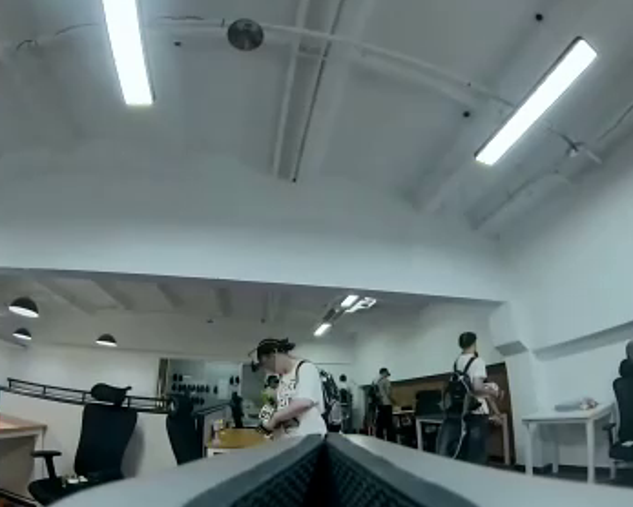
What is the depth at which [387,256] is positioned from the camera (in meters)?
2.865

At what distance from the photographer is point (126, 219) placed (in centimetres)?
243.8

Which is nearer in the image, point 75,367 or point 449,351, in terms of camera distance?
point 449,351

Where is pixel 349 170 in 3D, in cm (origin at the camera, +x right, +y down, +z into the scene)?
(36.1, -93.5, 307.7)

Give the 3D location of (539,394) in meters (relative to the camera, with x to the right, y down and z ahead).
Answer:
(2.585, 1.530, 2.364)

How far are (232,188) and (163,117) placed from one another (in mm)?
1014

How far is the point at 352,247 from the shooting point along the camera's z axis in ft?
9.236

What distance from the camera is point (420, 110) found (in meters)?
2.350

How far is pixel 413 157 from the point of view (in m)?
2.846

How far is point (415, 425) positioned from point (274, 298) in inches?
141.54

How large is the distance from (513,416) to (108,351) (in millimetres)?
7753

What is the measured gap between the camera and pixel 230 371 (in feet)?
17.412

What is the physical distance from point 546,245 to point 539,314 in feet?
2.653

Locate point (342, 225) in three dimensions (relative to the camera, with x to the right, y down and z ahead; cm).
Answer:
(26.7, -30.1, 291.7)

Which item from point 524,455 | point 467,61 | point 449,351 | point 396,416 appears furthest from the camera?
point 396,416

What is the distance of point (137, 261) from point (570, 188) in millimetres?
4441

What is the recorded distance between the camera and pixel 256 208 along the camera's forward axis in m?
2.782

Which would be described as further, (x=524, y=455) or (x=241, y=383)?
(x=241, y=383)

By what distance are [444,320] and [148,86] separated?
15.668 feet

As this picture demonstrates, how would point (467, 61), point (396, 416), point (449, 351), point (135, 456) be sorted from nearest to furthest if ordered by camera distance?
point (135, 456), point (467, 61), point (449, 351), point (396, 416)

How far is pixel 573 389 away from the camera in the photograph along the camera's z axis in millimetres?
2050

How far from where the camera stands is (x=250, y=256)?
252.7cm

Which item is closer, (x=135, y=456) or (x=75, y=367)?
(x=135, y=456)
